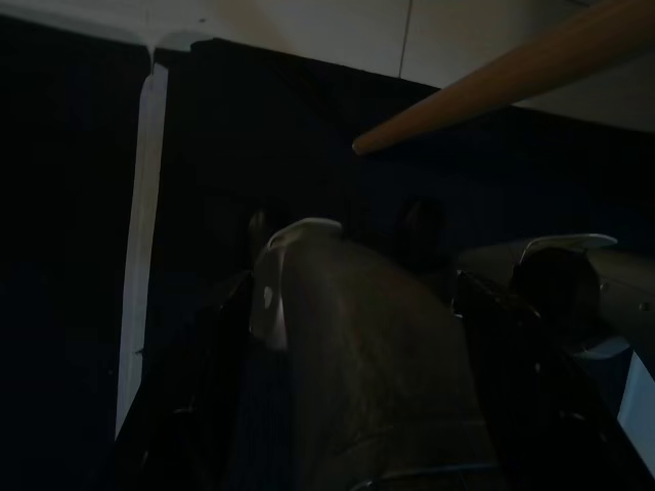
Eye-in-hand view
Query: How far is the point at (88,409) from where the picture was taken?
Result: Maybe 613 millimetres.
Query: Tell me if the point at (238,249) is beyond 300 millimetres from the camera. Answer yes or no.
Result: yes
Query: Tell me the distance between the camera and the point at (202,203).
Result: The depth is 602 millimetres.
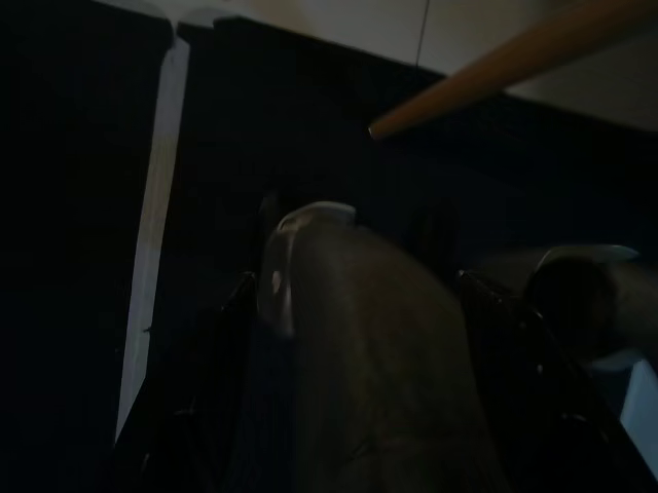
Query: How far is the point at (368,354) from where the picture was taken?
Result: Maybe 113 millimetres.
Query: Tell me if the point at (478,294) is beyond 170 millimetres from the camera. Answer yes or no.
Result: no
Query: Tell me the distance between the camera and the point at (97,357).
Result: The depth is 598 millimetres.
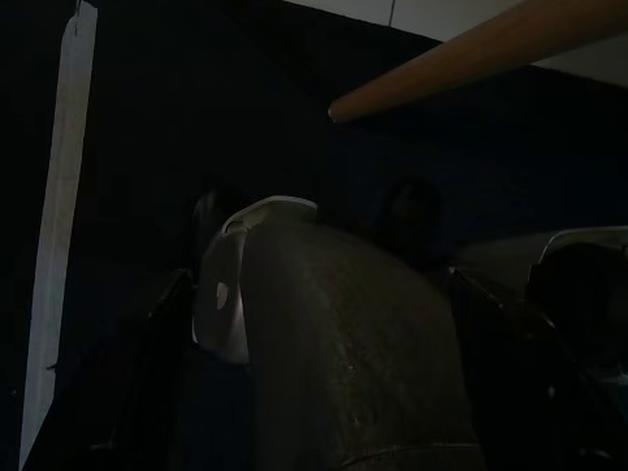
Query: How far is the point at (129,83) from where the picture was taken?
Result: Maybe 577 millimetres.
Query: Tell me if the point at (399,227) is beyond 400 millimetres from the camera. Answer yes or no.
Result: yes
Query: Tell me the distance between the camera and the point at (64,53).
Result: The depth is 556 millimetres.
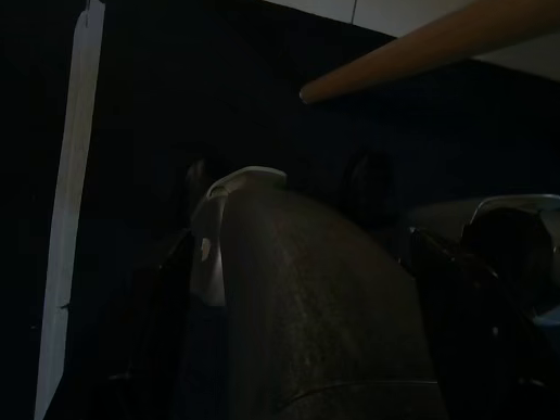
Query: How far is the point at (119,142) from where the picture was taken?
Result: Maybe 589 millimetres.
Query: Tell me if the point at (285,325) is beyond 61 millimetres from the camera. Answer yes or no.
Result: yes
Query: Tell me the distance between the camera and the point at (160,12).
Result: The depth is 568 millimetres.
